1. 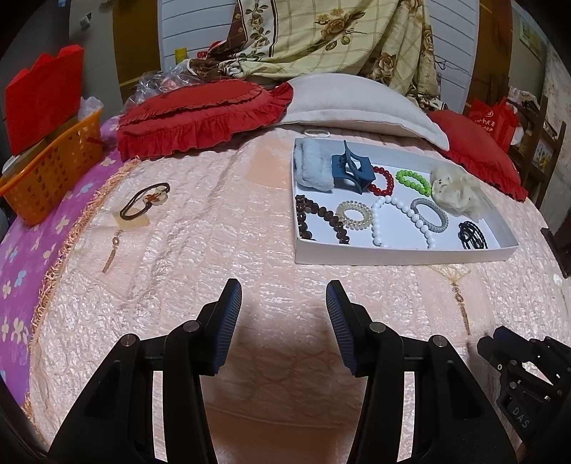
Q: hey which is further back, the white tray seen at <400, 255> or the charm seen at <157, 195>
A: the charm
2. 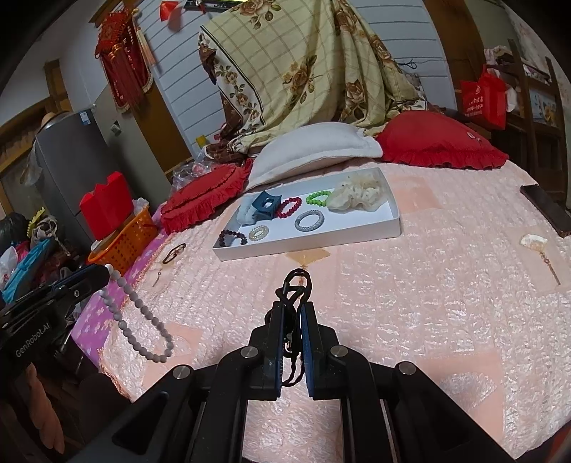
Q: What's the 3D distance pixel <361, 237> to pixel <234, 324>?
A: 0.224 m
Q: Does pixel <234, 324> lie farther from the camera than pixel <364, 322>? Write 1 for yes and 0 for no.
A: 1
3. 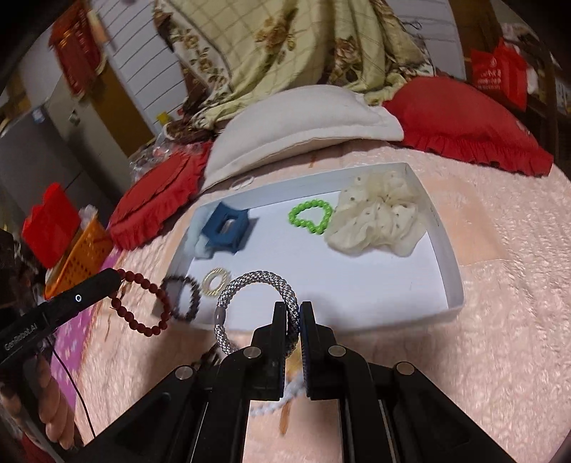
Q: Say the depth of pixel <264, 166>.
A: 0.432 m
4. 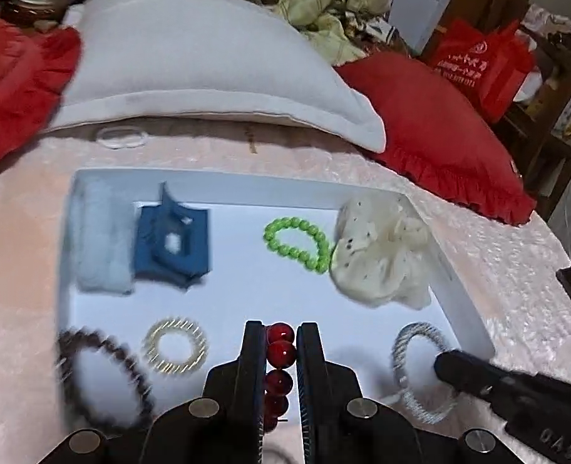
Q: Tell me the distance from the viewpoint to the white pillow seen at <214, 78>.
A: 0.368 m
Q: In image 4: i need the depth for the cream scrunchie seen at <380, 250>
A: 0.330 m
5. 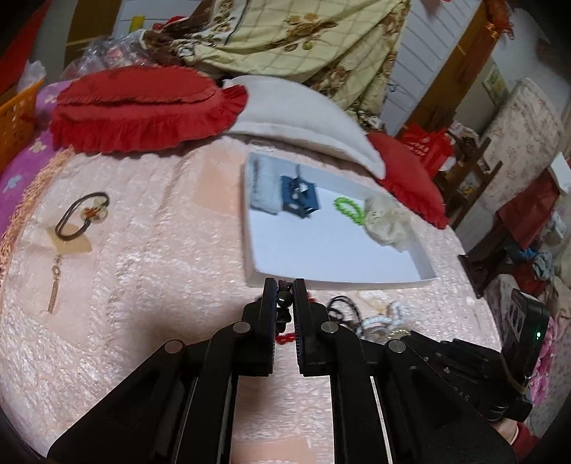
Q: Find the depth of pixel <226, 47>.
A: 0.602 m
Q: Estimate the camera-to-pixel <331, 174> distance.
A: 0.378 m
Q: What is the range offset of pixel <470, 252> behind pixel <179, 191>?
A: 1.143 m
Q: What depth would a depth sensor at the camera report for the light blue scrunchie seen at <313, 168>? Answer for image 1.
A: 0.258 m
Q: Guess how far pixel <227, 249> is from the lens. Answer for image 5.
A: 0.232 m
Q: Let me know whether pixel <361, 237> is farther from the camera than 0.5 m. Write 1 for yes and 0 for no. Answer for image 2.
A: 0
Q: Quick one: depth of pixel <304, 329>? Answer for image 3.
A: 0.098 m
